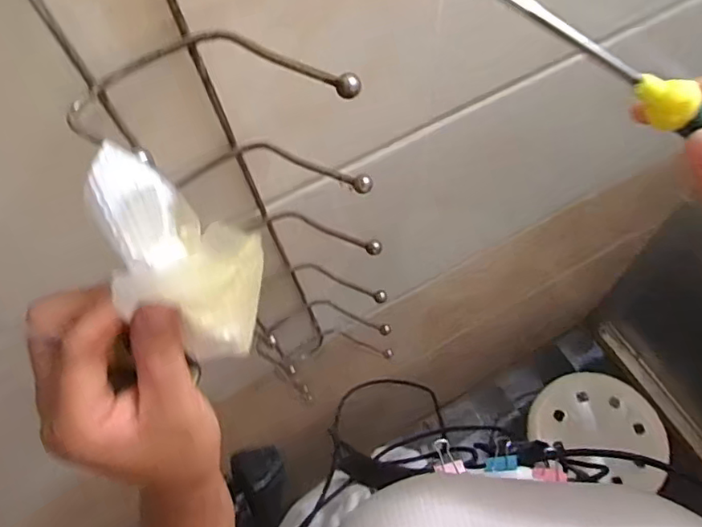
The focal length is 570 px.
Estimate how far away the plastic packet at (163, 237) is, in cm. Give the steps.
Edges: (84, 192), (259, 302)
True size ≈ 8.2 cm
Size in pixels = √((259 - 84)² + (302 - 192)²) = 207 px
Depth = focal length · true size / size in pixels = 570 · 8.2 / 207 = 22.6 cm
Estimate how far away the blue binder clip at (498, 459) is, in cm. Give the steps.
Edges: (505, 439), (505, 471)
True size ≈ 2.6 cm
Size in pixels = 471 - 439 = 32 px
Depth = focal length · true size / size in pixels = 570 · 2.6 / 32 = 46.3 cm
